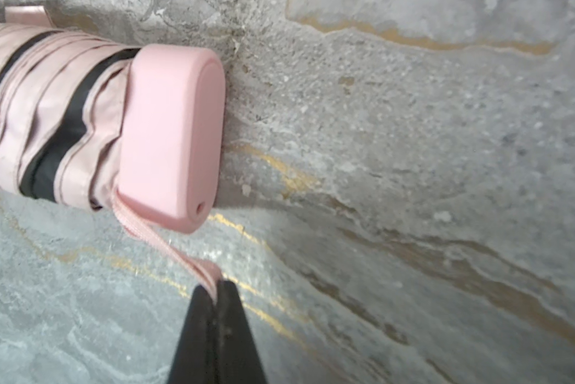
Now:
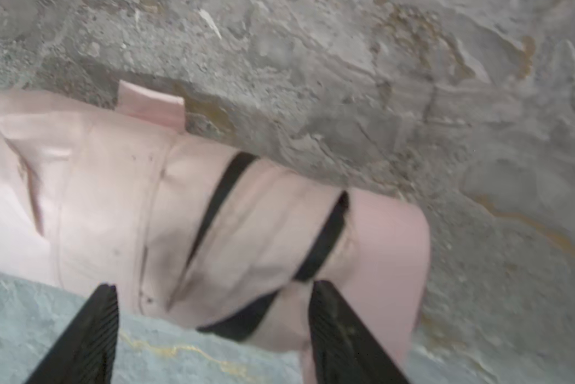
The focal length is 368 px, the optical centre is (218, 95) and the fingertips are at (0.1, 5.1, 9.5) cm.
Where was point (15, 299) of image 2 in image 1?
out of view
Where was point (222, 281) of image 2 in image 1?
[17, 126]
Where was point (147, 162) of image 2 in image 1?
out of view
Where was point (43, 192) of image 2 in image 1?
out of view
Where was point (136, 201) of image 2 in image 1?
out of view
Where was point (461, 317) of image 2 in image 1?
[310, 151]
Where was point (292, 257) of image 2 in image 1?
[64, 93]
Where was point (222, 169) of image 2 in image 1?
[31, 36]
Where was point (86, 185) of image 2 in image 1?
out of view
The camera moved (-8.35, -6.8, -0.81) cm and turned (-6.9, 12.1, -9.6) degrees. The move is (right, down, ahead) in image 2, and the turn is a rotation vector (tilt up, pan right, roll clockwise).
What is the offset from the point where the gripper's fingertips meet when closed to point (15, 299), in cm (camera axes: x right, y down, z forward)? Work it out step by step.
Match in image 1: out of view, so can't triangulate
Depth by eye ≈ 17.2 cm
Right of the camera ≈ -9.5 cm
Down from the camera ≈ 8.9 cm
From the fingertips = (right, down, depth) - fingertips = (-9.5, 8.9, 17.2) - (0.1, 5.1, 9.5) = (-9.6, 3.8, 7.7) cm
Is that point where the fingertips would close? no
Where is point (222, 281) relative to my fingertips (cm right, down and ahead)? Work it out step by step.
Match in image 1: (17, 126)
Lens distortion: small
Without the rotation = (17, 126) rotated by (6.9, -12.1, 9.6) degrees = (-98, 36)
Parallax in x = -98 - 222 = -320 px
Pixels from centre = -98 - 218 = -316 px
Depth = (focal length * move right - pixels from centre * move ahead) / parallax = (368 * (-8.35) - (-316) * (-0.81)) / (-320) = (-3072.8 - 255.96) / (-320) = -3328.76 / (-320) = 10.4 cm
Right of the camera ≈ 0.1 cm
Down from the camera ≈ 4.9 cm
From the fingertips = (right, down, depth) - fingertips = (0.1, 4.9, 10.4) - (0.1, 5.1, 9.5) = (0.0, -0.2, 0.9) cm
Is that point where the fingertips would close? maybe
